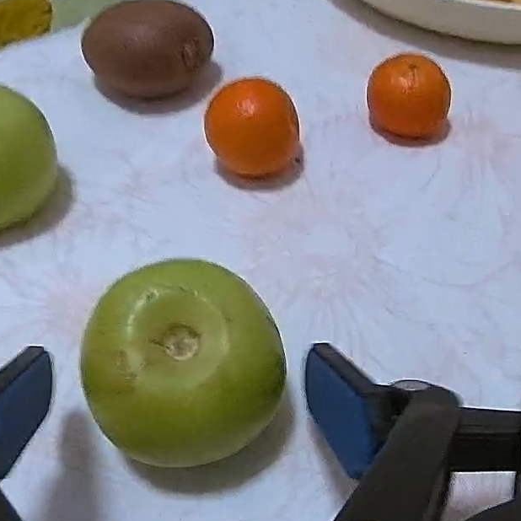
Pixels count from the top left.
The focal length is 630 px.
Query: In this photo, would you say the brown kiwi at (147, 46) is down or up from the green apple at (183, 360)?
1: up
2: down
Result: 1
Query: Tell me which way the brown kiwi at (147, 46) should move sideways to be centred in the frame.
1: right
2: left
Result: 1
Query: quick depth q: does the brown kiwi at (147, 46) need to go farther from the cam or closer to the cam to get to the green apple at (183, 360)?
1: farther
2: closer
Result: 2
